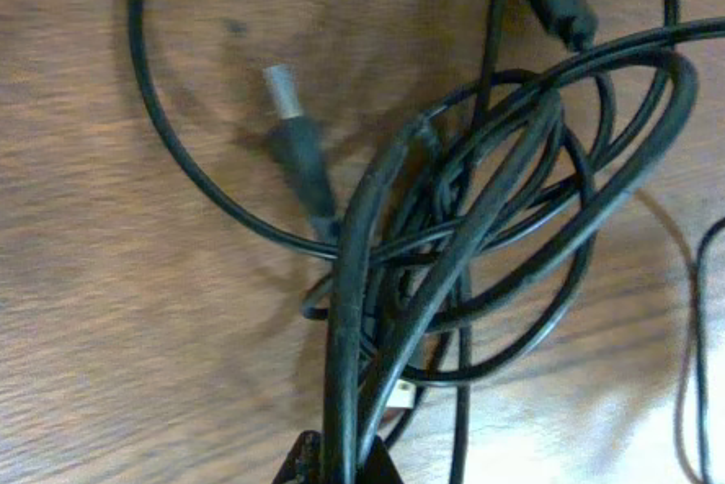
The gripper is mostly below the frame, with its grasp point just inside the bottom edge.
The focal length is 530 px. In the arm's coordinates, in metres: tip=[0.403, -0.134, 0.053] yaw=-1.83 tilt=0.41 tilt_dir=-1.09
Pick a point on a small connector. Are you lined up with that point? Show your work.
Small connector: at (294, 141)
Where the gripper would land: (283, 352)
Gap right in the image ≈ 0.004 m
Gap up in the image ≈ 0.060 m
Image right, in the arm's axes = (cos(yaw), sin(yaw)) = (cos(-1.83), sin(-1.83)) = (-0.256, -0.967)
Image up, in the arm's axes = (-sin(yaw), cos(yaw)) = (0.967, -0.256)
Move = gap right · image right + gap up · image up = 0.004 · (-0.256, -0.967) + 0.060 · (0.967, -0.256) = (0.057, -0.019) m
New position = tip + move = (0.403, -0.134) + (0.057, -0.019) = (0.460, -0.153) m
Distance to move = √(0.057² + (-0.019)²) = 0.060 m
Lined up (within 0.02 m)? 0.060 ≥ 0.02, so no
